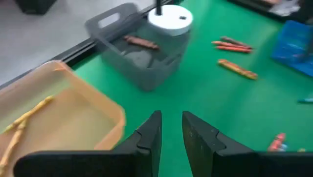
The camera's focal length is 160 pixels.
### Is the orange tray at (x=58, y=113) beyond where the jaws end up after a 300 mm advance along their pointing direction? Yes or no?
No

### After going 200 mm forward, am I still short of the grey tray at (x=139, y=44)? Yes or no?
Yes

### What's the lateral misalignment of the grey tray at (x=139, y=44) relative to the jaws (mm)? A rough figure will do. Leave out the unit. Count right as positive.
-59

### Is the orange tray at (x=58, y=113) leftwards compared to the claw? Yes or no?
Yes

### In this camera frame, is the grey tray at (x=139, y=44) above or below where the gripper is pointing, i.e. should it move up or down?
up

